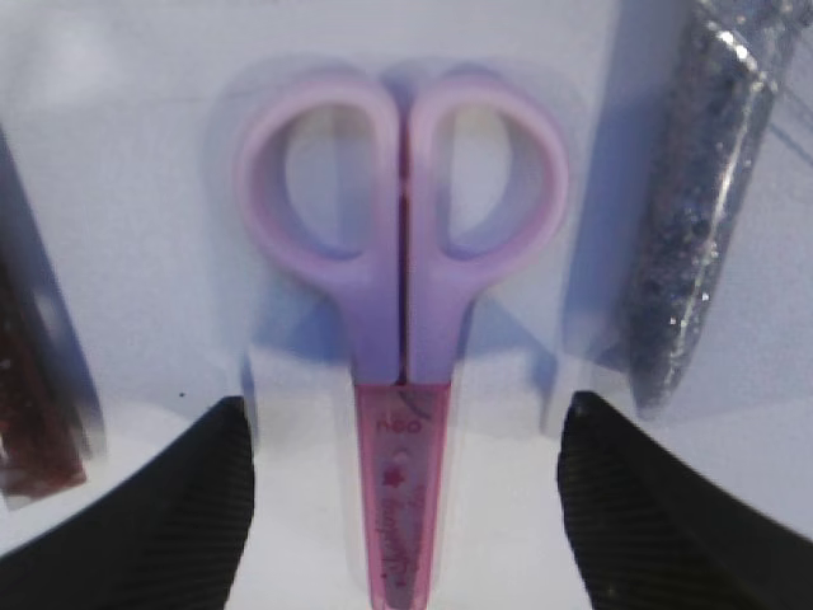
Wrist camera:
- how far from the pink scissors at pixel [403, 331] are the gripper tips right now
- About 0.019 m.
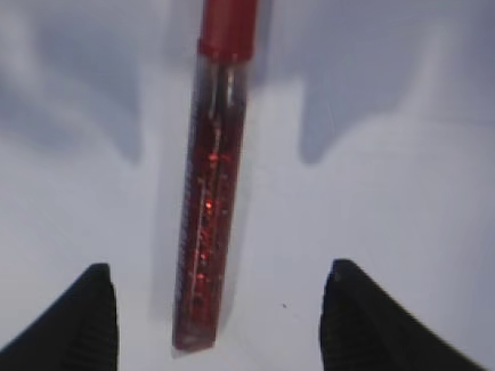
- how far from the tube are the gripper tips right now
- About 0.036 m.
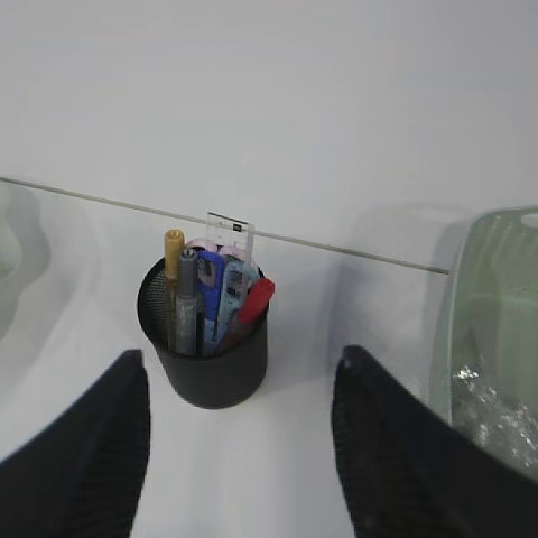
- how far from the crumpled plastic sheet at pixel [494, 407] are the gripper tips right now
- About 0.293 m.
